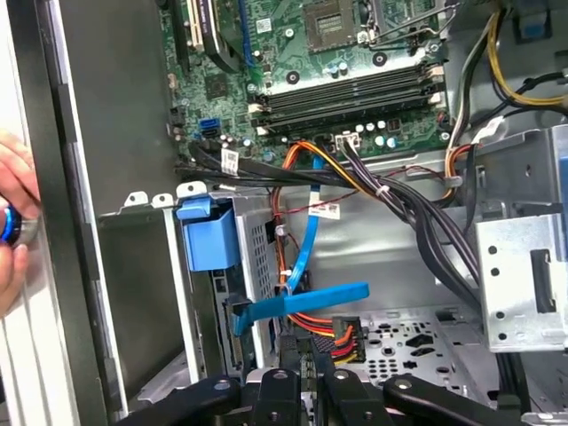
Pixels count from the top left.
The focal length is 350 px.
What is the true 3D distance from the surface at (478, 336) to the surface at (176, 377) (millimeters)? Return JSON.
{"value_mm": 221}

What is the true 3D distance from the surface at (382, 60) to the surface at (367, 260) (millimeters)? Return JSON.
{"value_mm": 175}

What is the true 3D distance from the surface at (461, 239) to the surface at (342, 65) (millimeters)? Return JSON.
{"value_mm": 172}

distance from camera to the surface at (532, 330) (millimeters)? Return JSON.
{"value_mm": 155}

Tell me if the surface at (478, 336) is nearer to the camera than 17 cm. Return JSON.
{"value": false}

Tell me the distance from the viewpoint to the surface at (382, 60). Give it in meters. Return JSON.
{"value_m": 0.294}

